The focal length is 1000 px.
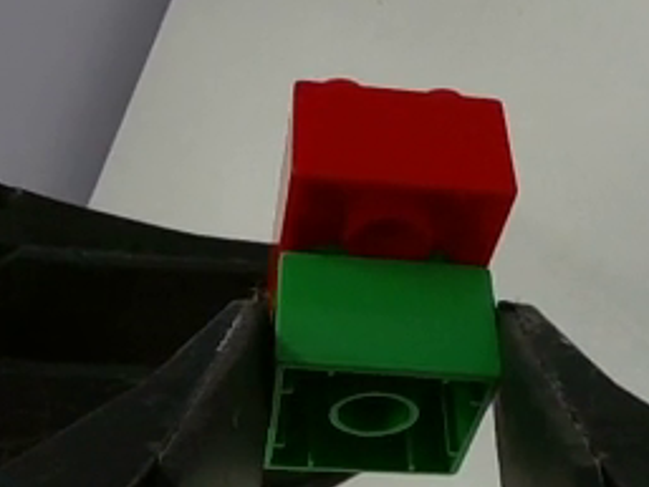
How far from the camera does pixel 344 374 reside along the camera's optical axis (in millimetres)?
149

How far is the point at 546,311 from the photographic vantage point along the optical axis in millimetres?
392

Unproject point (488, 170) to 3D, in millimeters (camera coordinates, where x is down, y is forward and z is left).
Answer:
(-10, 140, -23)

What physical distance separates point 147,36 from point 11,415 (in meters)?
0.599

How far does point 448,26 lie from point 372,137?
13.11 inches

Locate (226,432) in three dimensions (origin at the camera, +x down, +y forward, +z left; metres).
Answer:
(0.020, 0.109, 0.010)

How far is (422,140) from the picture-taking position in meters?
0.143

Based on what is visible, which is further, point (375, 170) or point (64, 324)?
point (64, 324)

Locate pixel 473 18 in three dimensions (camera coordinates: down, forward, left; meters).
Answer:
(-0.103, 0.449, -0.069)

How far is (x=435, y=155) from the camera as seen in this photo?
5.57 inches

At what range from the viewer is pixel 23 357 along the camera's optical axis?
20.3cm

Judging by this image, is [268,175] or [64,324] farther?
[268,175]

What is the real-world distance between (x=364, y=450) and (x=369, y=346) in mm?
28

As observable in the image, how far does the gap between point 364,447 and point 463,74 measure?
31.4 cm

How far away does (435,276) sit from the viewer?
14.5cm

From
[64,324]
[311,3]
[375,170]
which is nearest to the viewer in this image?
[375,170]

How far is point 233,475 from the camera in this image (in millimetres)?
114

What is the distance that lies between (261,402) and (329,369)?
0.010 meters

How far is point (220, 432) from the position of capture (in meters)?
0.107

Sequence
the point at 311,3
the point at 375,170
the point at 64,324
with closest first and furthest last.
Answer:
the point at 375,170, the point at 64,324, the point at 311,3

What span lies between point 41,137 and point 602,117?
18.22 inches

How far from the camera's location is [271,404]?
0.143 meters
